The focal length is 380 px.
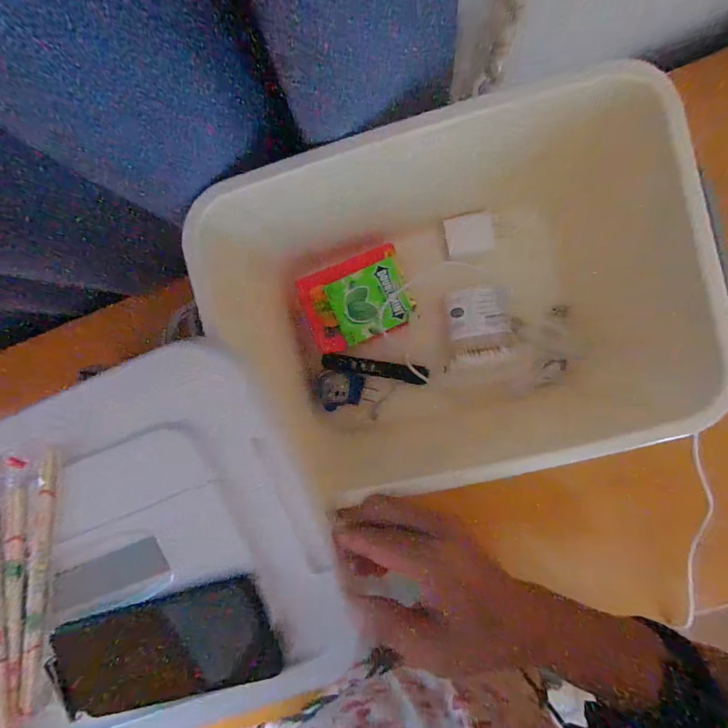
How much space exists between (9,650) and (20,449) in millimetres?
140

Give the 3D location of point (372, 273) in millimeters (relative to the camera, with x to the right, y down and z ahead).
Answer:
(8, -86, 361)

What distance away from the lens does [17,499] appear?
0.798 feet

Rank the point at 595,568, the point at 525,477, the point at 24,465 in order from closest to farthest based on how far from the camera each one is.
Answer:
the point at 24,465 → the point at 595,568 → the point at 525,477

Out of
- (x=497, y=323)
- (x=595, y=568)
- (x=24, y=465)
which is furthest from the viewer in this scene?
(x=595, y=568)

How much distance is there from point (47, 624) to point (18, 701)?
62 mm

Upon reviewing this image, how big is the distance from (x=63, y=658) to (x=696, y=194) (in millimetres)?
502

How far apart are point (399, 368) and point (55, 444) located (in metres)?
0.29

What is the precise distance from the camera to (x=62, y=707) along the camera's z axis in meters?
0.26

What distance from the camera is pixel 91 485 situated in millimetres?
242

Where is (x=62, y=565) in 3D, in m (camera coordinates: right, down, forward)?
(-0.199, 0.133, 0.250)

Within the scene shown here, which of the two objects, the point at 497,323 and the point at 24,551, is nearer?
the point at 24,551

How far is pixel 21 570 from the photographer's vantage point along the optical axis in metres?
0.25

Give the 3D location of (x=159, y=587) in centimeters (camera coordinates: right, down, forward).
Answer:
(-13.4, 14.7, 24.9)

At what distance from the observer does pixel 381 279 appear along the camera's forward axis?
36.0 cm

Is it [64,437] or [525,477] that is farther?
[525,477]

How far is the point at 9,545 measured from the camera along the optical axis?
24.7 cm

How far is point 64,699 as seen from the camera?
25.6 cm

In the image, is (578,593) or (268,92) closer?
(268,92)

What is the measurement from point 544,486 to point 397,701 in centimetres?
38.0

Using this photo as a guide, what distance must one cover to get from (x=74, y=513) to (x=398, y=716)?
0.26m

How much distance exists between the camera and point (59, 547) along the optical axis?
0.25 meters

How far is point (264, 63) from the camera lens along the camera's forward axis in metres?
0.25
